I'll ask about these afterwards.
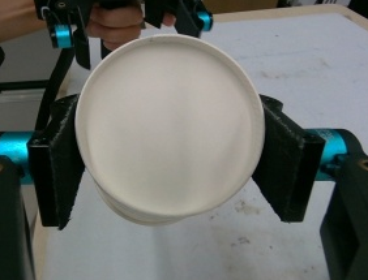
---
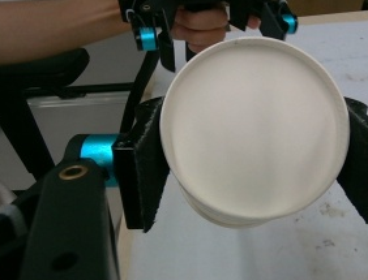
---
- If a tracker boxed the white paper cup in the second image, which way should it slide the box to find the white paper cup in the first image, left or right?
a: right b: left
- b
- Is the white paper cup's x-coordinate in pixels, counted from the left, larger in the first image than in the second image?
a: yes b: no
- b
